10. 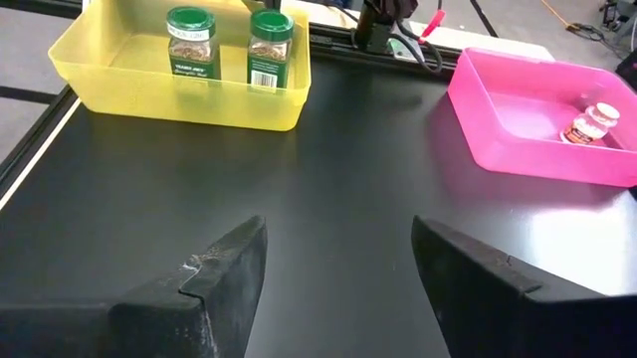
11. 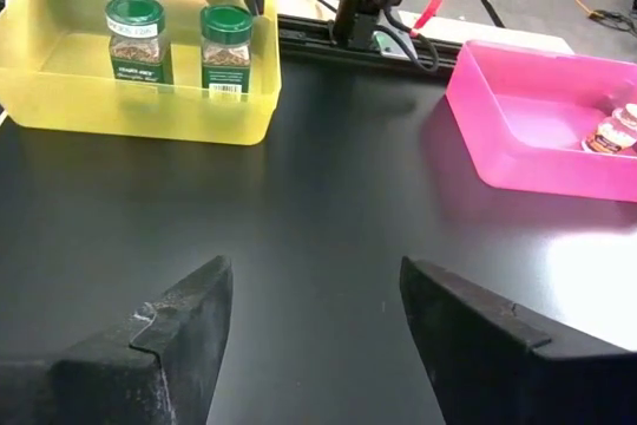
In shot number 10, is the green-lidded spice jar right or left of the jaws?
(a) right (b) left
b
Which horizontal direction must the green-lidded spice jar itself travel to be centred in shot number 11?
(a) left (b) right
b
